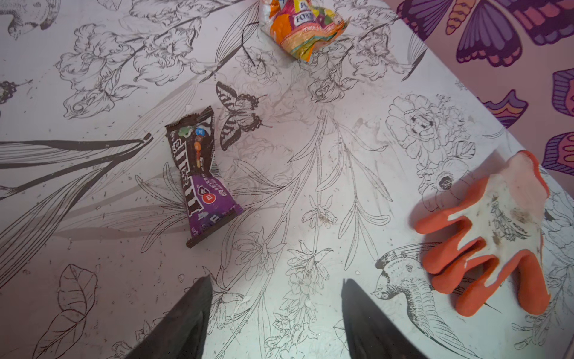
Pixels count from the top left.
### Tap the printed butterfly at x=242, y=103 on its right side, camera view. Does the printed butterfly at x=242, y=103 end up closer or farther, relative to the orange glove at x=499, y=214?
farther

### Which side of the printed butterfly at x=242, y=103, left or right from the camera's view, can a gripper come in from sideways with no risk of bumping the orange glove at x=499, y=214?
left

### Viewing this photo on a small screen that starts at the top and scrolls down, which of the orange glove at x=499, y=214 or the printed butterfly at x=242, y=103 comes into view last?
the orange glove

